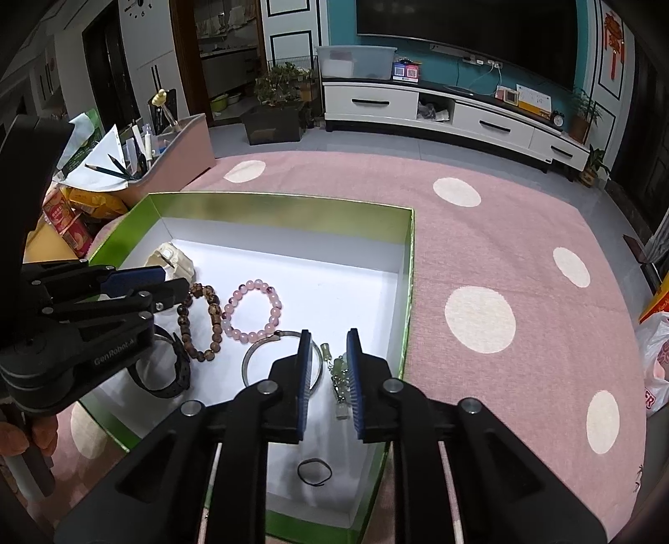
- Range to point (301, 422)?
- around 6.5 centimeters
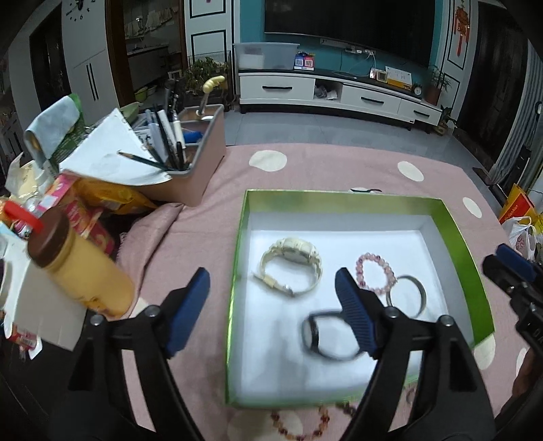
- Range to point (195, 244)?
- around 26.4 centimeters
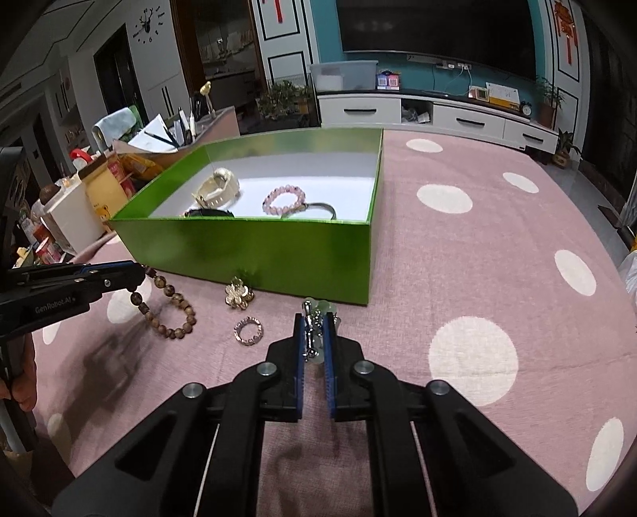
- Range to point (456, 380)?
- around 12.4 centimeters
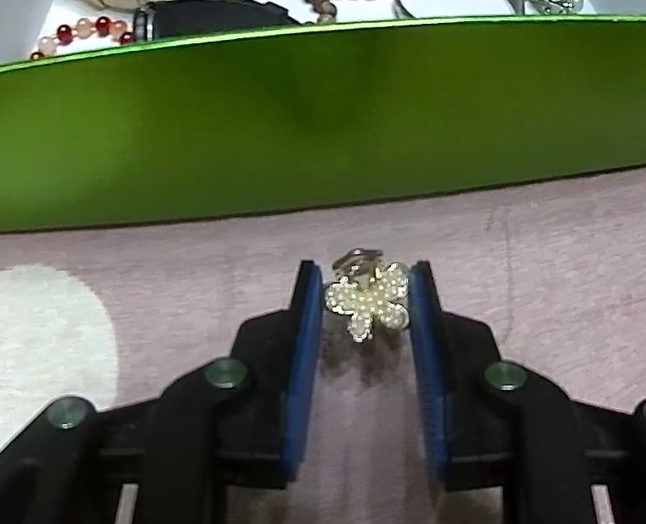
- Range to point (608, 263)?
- around 15.8 centimeters
